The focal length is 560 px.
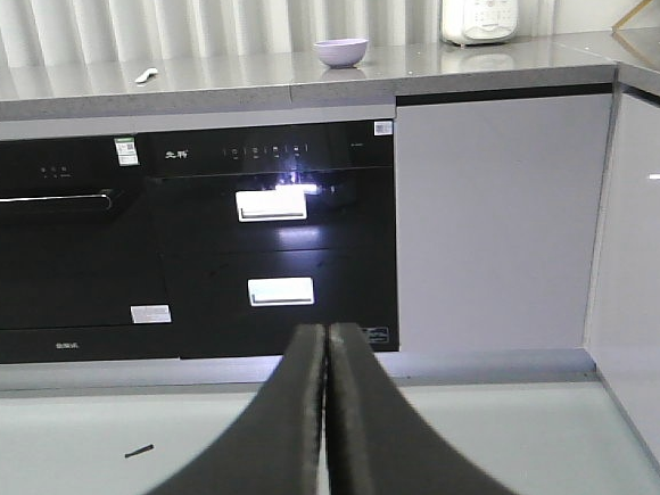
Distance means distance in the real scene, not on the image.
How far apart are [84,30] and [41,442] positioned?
120.5 centimetres

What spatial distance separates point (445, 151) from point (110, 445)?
3.561 feet

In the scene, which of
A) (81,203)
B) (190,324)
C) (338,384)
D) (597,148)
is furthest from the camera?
(190,324)

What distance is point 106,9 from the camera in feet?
5.70

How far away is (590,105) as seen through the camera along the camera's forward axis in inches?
46.60

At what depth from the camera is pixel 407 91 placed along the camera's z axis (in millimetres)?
1179

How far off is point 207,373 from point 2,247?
1.998 feet

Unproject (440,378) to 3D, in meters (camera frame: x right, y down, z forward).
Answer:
(0.296, 0.349, 1.530)

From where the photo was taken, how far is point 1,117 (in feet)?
4.11

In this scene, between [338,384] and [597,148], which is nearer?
[338,384]

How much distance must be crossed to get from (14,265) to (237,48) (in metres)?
0.91

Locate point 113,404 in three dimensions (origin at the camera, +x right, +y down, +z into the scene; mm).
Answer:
(-598, 433, 1588)

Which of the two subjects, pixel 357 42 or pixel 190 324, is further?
pixel 190 324

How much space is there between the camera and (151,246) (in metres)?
1.39

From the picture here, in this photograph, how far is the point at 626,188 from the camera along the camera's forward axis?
3.832ft

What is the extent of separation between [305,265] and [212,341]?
33.6cm

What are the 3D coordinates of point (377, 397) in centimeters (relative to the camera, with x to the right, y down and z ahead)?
(0.8, 2.4, 9.2)

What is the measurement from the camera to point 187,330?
149.0 centimetres

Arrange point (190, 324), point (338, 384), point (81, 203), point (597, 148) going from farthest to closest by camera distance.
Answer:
point (190, 324), point (81, 203), point (597, 148), point (338, 384)

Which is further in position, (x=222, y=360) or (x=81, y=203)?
(x=222, y=360)

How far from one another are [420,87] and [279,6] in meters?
0.74

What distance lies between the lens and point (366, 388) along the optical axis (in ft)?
0.31

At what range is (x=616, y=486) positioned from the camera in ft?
3.91
